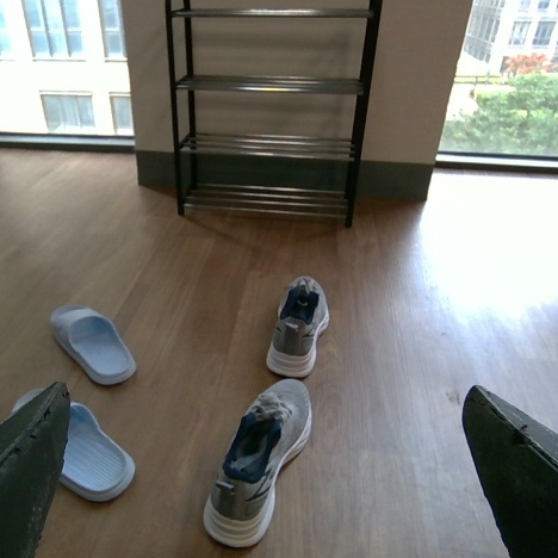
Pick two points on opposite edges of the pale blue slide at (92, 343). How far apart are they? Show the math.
Real size ≈ 9.2 cm
Edges: (75, 359), (113, 325)
Size in pixels = √((113 - 75)² + (359 - 325)²) = 51 px
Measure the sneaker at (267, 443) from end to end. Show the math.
Real size ≈ 24.1 cm
Edges: (223, 543), (296, 380)
Size in pixels = √((296 - 223)² + (543 - 380)²) = 179 px
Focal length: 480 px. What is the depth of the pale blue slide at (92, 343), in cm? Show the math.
Depth = focal length · real size / size in pixels = 480 · 9.2 / 51 = 86.6 cm
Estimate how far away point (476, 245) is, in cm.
126.7
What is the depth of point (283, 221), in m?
1.38
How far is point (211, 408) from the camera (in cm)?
77.0
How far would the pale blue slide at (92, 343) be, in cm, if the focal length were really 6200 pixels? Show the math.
Depth = focal length · real size / size in pixels = 6200 · 9.2 / 51 = 1118.4 cm
